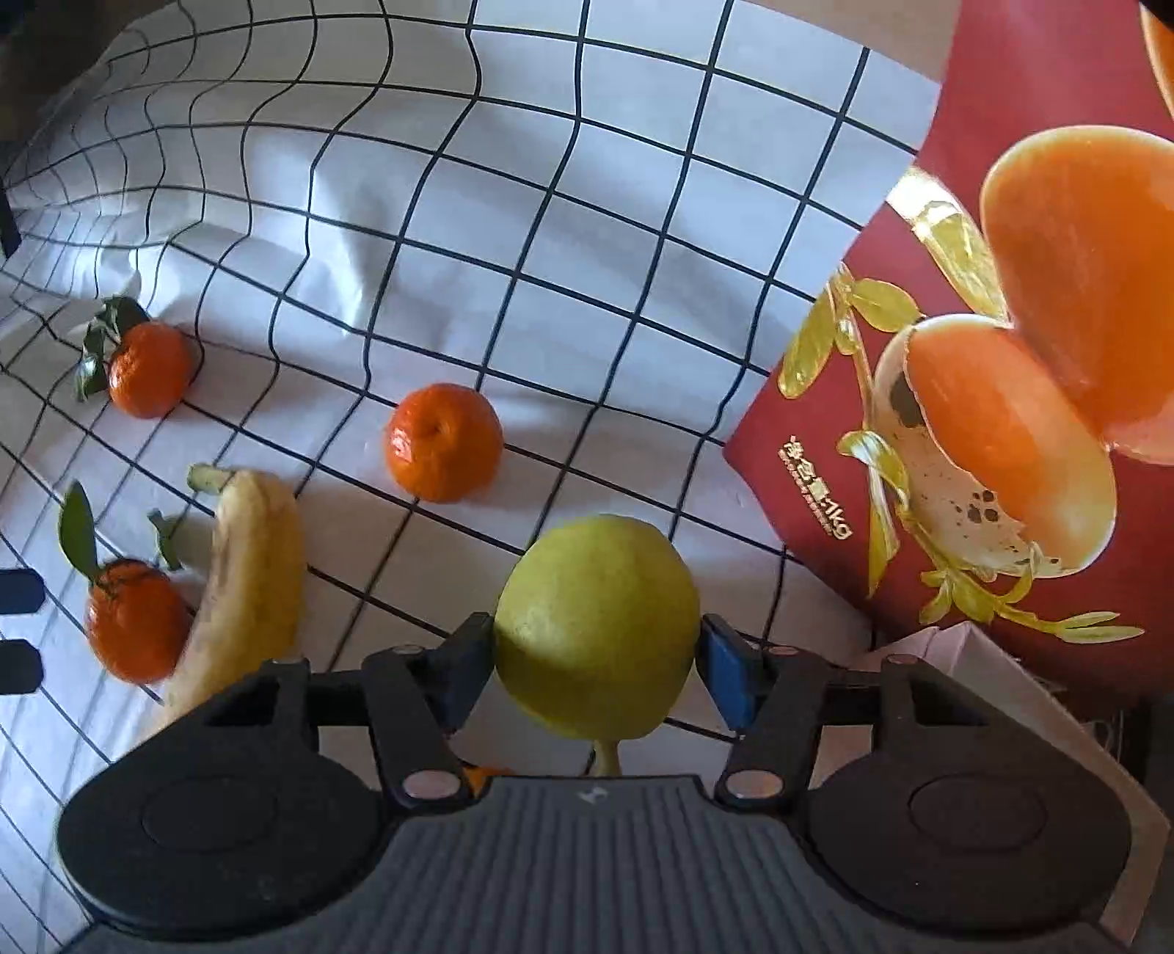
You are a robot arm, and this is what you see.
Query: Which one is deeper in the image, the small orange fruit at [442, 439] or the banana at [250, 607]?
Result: the small orange fruit
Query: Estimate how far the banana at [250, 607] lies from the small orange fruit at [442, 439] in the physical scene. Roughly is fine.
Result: 8 centimetres
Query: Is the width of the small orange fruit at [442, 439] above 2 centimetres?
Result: yes
